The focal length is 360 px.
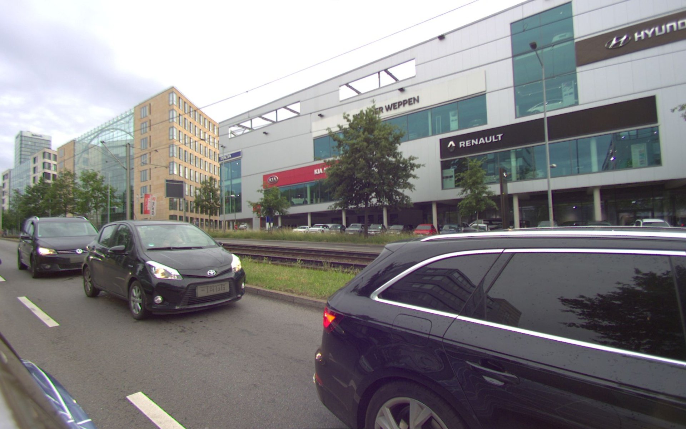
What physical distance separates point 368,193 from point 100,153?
807 inches

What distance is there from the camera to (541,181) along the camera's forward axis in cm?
3065

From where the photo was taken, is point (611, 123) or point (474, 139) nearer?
point (611, 123)

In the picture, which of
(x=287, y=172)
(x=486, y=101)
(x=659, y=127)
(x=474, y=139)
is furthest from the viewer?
(x=287, y=172)

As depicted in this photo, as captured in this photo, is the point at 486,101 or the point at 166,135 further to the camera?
the point at 166,135

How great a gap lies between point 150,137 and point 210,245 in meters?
80.6

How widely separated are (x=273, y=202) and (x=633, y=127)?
105 feet

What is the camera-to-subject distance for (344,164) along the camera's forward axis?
95.5 feet

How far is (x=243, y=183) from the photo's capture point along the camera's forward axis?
57.4 meters

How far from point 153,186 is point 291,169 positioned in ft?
132

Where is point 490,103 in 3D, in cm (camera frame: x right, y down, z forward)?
(81, -57, 190)

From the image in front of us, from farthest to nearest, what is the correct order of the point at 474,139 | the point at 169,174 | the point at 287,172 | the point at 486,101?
the point at 169,174 > the point at 287,172 > the point at 474,139 > the point at 486,101

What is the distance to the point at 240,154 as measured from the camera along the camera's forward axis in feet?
189

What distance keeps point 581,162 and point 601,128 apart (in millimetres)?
2777

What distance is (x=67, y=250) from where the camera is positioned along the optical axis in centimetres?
944

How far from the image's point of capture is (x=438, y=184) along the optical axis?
36.6m

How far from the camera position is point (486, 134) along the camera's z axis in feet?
110

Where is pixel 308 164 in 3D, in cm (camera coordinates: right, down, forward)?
(-389, -646, 4822)

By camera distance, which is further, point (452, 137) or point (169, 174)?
point (169, 174)

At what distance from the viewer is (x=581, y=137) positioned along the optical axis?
1141 inches

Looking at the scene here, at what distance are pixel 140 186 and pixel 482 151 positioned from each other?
72.6 metres

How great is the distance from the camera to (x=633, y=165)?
88.5ft

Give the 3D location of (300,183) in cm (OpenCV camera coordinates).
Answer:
(-509, -403, 4889)
